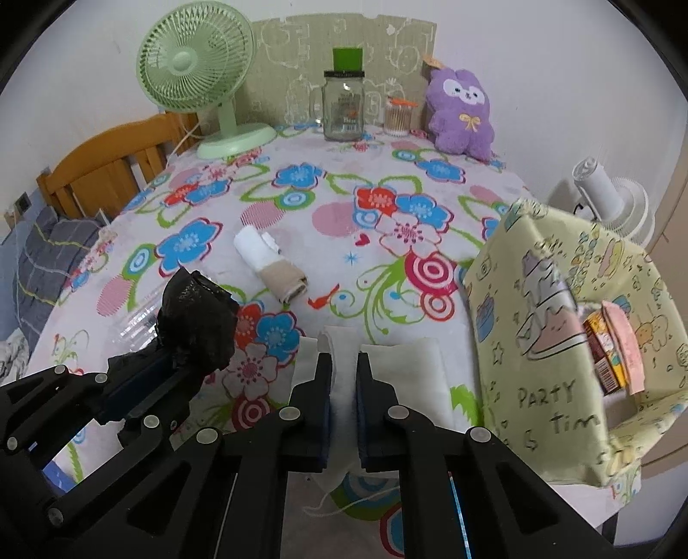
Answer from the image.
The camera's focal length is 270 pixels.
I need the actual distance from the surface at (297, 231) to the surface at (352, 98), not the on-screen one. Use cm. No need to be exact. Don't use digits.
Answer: thirty centimetres
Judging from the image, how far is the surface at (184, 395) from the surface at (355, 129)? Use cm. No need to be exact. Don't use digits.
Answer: forty-seven centimetres
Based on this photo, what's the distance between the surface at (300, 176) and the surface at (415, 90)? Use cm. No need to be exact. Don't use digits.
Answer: thirty-seven centimetres
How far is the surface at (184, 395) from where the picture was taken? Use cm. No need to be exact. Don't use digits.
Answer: ten centimetres
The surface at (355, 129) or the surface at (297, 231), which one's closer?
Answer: the surface at (297, 231)
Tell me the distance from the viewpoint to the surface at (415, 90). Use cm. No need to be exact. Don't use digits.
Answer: forty-four centimetres
